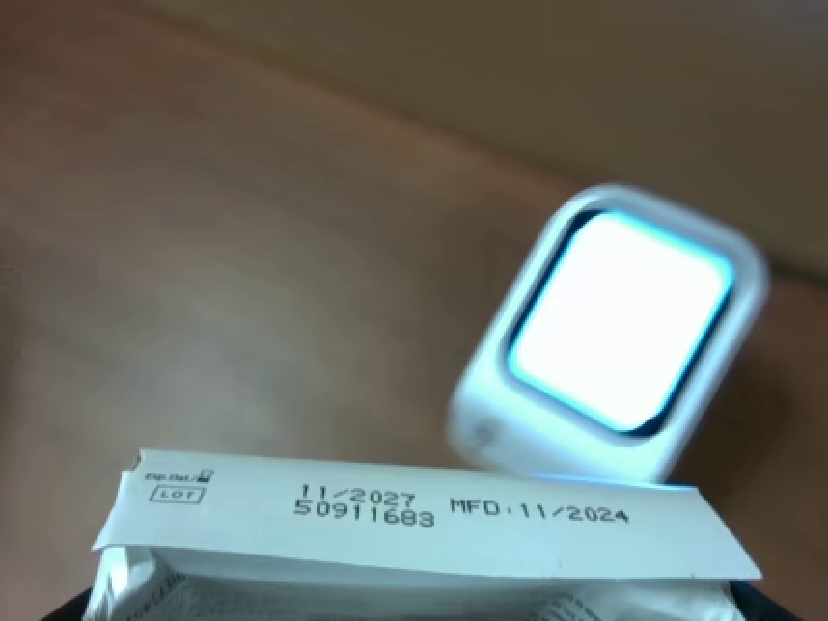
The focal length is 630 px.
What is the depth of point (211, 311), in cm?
36.4
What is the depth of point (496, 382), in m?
0.26
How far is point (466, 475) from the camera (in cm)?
8.2
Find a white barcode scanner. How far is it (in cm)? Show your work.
Position in the image: (622, 321)
Edges: (507, 293), (705, 403)
Size in the image = √((705 − 507)² + (403 − 293)²) = 227 px
True size ≈ 9.1 cm
Depth = focal length × true size ÷ size in the image = 630 × 9.1 ÷ 227 = 25.3 cm
